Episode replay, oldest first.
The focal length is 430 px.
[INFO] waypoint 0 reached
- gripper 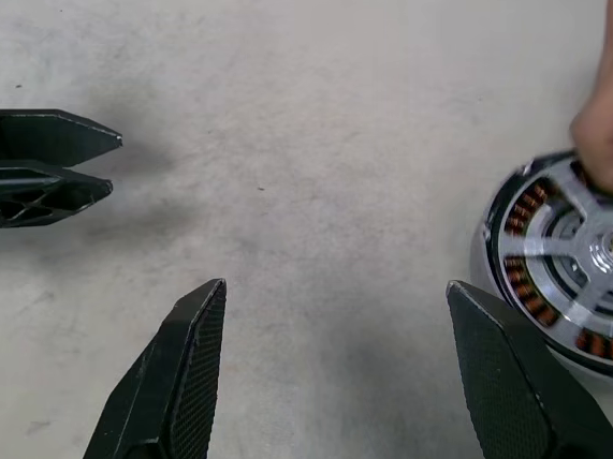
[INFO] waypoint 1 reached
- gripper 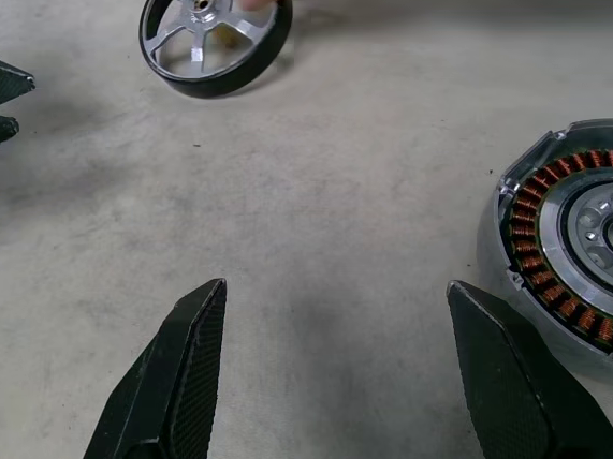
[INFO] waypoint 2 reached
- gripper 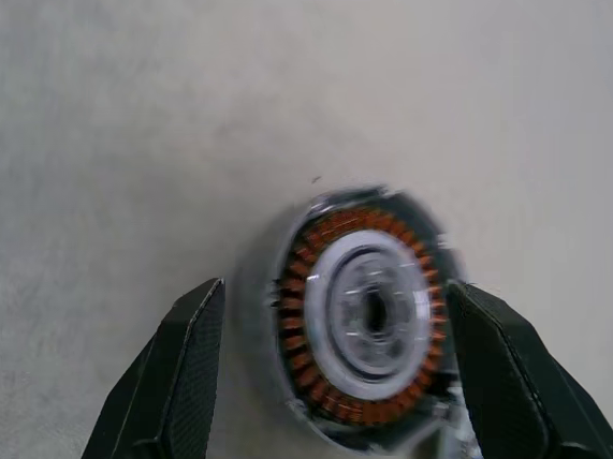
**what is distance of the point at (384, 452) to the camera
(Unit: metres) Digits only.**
0.130

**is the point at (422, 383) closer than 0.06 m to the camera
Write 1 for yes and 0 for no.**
0

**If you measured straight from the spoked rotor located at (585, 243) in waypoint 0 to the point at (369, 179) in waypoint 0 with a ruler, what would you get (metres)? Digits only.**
0.092

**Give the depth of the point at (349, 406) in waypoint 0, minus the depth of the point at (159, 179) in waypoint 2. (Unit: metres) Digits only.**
0.024

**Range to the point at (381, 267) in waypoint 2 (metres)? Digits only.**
0.136

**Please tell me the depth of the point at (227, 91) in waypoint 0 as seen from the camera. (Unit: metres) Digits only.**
0.249

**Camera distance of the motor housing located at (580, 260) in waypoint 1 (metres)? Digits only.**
0.129

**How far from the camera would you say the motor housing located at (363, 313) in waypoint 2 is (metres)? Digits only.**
0.132

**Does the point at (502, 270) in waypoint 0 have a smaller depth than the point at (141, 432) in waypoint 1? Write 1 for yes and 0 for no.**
0

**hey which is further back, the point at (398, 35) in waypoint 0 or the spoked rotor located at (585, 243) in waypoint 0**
point at (398, 35) in waypoint 0

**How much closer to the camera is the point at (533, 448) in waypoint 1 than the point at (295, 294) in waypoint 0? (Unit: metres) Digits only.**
0.111

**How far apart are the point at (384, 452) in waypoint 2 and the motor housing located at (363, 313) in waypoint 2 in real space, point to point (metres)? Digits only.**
0.043

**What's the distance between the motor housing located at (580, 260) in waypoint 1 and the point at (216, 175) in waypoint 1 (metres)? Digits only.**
0.138

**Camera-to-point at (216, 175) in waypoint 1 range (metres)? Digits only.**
0.185

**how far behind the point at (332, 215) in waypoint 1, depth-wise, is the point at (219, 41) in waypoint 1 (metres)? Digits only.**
0.048

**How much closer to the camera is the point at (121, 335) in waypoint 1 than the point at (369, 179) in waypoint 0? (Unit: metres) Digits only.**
0.054

